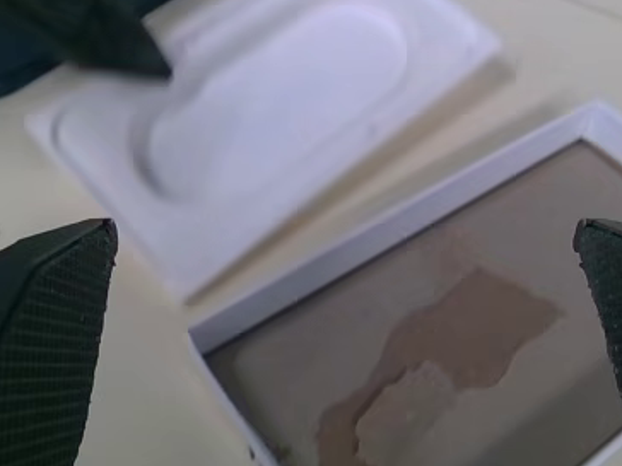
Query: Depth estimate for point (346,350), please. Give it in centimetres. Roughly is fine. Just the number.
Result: 20
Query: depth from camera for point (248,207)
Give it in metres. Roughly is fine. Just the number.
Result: 0.23
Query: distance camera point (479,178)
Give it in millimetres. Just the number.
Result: 229
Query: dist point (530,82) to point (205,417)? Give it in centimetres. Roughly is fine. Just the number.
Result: 17
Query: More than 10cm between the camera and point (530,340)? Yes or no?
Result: Yes
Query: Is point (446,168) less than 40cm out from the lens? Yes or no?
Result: Yes
